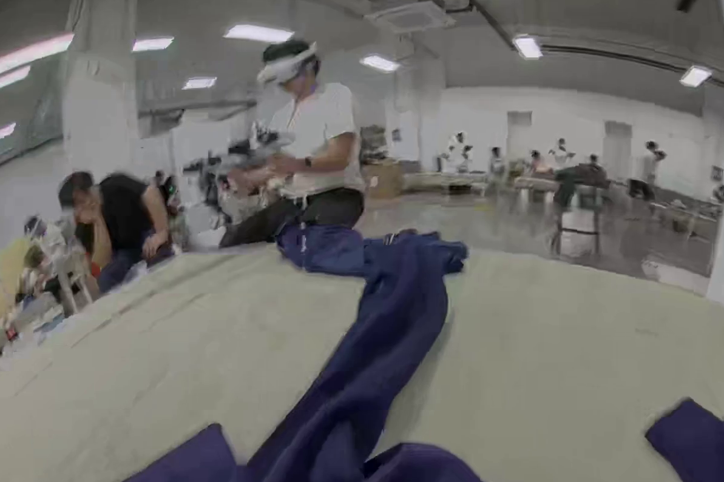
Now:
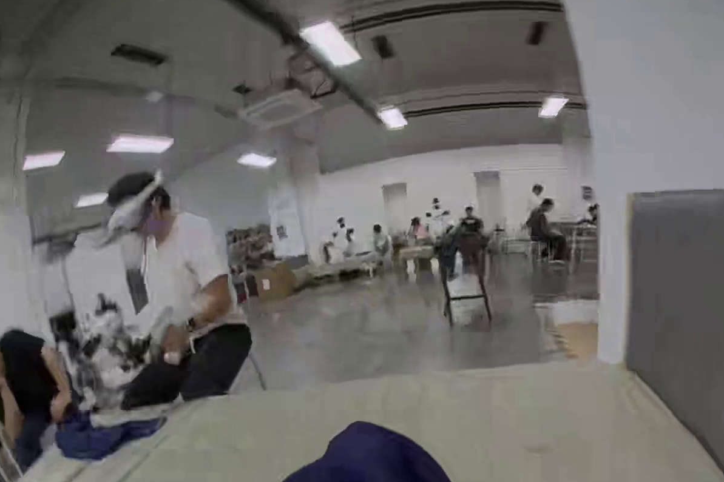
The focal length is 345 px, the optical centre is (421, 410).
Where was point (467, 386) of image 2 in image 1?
[582, 272]
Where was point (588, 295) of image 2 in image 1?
[697, 269]
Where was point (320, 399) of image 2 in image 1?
hidden
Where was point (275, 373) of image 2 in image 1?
hidden
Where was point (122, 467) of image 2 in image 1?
[218, 279]
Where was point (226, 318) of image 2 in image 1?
[345, 178]
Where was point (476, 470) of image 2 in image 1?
[588, 323]
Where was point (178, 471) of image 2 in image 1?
[277, 283]
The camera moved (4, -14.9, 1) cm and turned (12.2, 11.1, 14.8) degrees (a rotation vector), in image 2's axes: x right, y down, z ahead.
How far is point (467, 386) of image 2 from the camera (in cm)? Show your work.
Same point in image 1: (582, 272)
Lens distortion: too large to triangulate
Depth by eye ≈ 70.8 cm
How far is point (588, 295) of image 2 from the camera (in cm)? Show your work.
Same point in image 1: (697, 269)
Lens distortion: too large to triangulate
Depth by eye ≈ 332.4 cm
